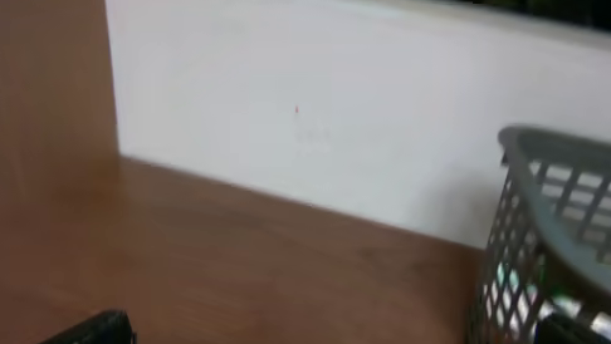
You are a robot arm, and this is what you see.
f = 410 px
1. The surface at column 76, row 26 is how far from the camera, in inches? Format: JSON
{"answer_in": 26.2}
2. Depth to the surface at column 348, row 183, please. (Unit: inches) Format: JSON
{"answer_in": 28.9}
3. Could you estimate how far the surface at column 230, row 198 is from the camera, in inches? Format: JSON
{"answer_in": 29.8}
